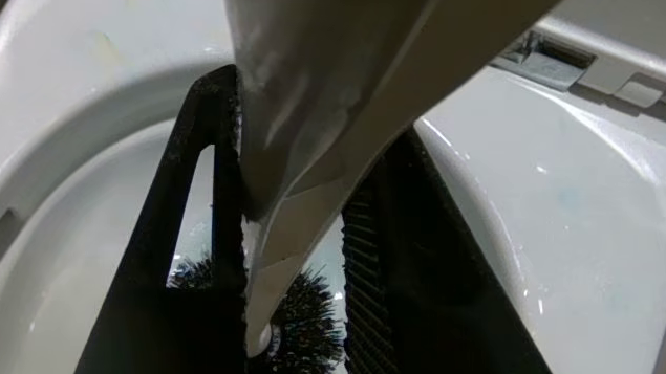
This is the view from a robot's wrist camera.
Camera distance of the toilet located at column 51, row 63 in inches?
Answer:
14.0 in
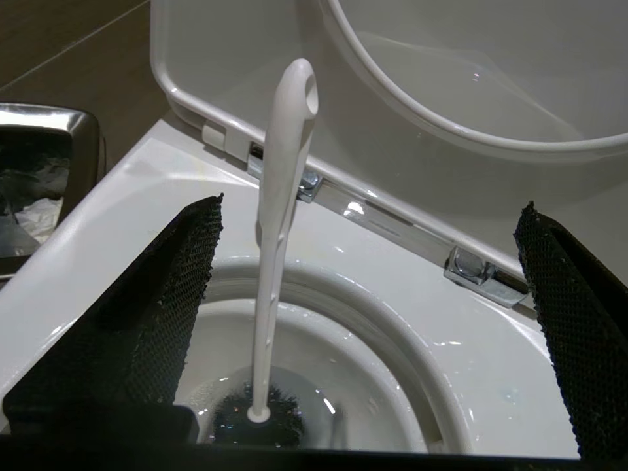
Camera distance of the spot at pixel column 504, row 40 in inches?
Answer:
8.7 in
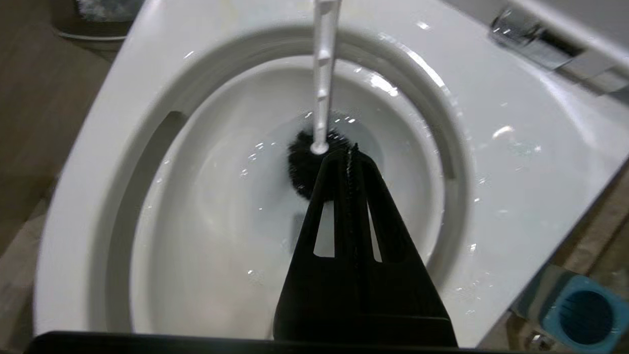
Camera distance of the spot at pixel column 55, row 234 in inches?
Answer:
10.8 in
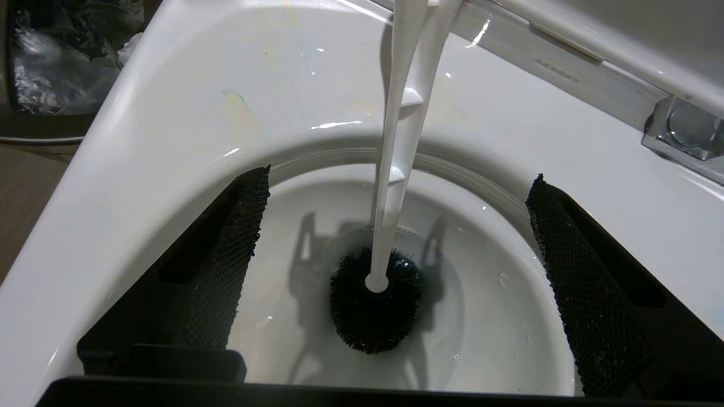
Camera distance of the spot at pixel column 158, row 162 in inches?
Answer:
7.3 in
